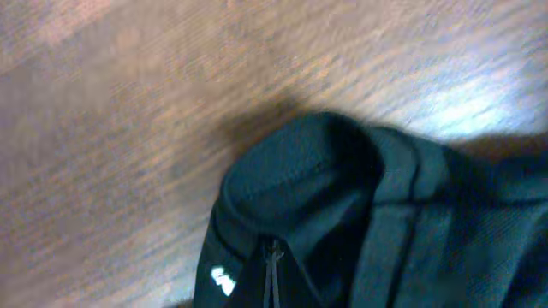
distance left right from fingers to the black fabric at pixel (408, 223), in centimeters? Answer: 4.8cm right.
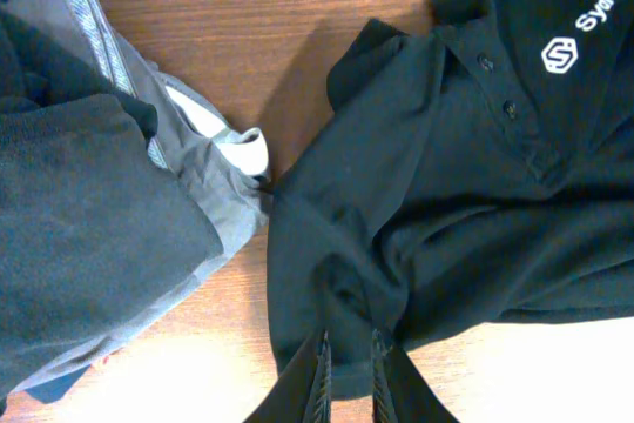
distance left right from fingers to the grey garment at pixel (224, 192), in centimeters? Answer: 8.8cm left.
